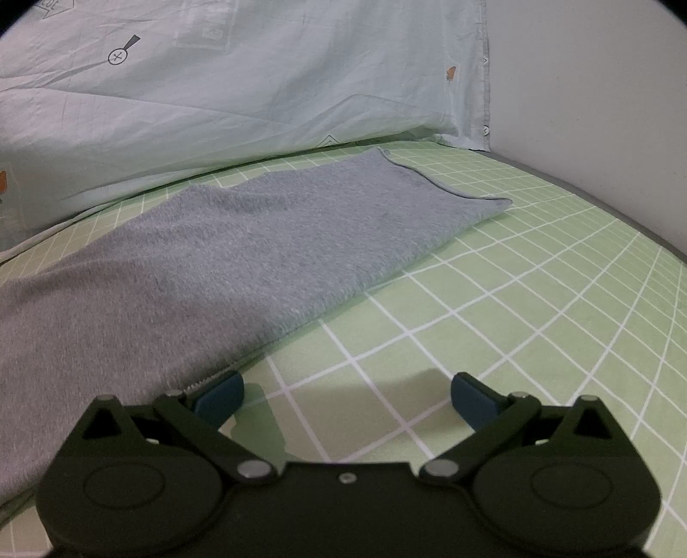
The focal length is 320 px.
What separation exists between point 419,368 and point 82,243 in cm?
37.5

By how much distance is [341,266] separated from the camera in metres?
0.226

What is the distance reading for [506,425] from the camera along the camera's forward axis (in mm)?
69

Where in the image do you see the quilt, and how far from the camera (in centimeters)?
(258, 86), 36.0 centimeters

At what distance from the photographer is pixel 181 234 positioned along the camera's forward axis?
263 mm

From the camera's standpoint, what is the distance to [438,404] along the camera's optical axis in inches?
5.96

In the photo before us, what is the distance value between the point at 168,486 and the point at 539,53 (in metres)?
0.744

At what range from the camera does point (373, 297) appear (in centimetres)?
21.1

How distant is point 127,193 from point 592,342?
54.7 cm

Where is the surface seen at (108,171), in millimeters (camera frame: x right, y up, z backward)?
(-328, 170, -315)

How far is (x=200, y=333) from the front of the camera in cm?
16.9

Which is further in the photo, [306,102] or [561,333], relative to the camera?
[306,102]

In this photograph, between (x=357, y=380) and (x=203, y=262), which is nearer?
(x=357, y=380)

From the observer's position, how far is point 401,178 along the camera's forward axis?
37.7 cm

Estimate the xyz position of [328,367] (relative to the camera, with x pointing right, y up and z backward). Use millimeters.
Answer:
(-12, -37, -166)

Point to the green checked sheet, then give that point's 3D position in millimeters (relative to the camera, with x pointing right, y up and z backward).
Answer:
(515, 301), at (124, -3, -217)

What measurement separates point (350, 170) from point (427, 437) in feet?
1.124

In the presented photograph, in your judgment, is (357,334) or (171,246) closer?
(357,334)

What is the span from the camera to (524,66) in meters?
0.448
